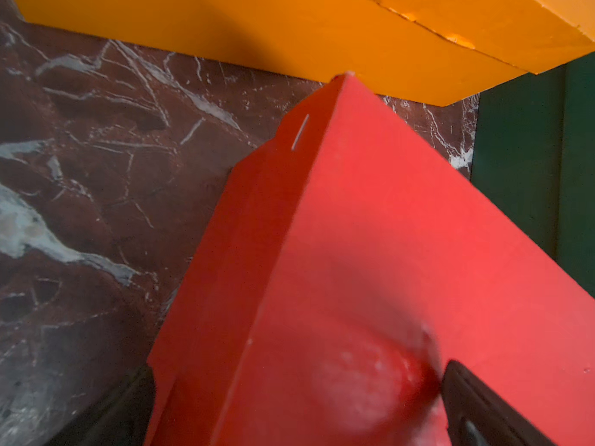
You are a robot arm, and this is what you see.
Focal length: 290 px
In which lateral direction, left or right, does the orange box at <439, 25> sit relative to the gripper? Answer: right
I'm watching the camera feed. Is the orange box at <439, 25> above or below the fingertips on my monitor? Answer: above
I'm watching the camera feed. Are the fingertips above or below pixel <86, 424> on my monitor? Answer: above
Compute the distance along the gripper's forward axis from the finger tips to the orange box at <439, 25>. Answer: about 12.8 centimetres
